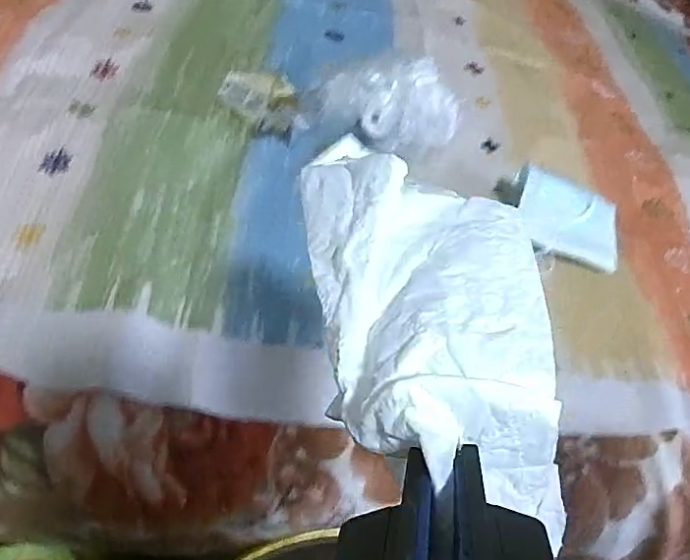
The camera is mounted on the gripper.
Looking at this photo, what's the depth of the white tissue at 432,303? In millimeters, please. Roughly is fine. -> 143
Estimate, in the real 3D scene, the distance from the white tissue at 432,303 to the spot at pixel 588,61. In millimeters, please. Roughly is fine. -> 695
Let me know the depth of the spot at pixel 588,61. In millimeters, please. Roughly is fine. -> 703
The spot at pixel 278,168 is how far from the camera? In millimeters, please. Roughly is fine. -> 419
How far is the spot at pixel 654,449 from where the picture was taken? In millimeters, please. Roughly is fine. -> 353
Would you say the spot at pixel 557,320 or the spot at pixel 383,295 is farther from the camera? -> spot at pixel 557,320
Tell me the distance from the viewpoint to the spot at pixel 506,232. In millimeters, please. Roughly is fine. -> 157
